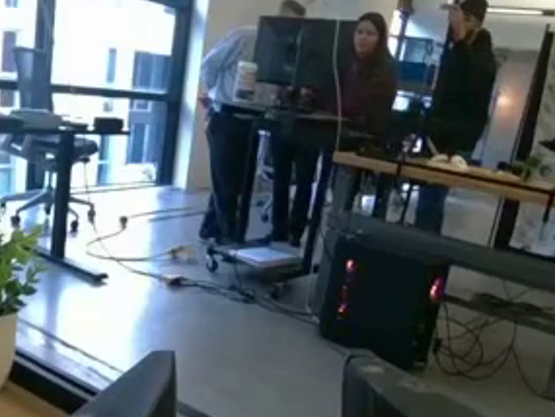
Need depth of the point at (228, 404) from the camera.
2.18 metres
How far is the point at (47, 217) from where the picture was taken?
3.45 metres
Work out which of the point at (330, 349) and the point at (96, 63) is closer to the camera.
the point at (330, 349)
Give an estimate of the distance between the point at (330, 349) and the point at (96, 63).
2.67 metres
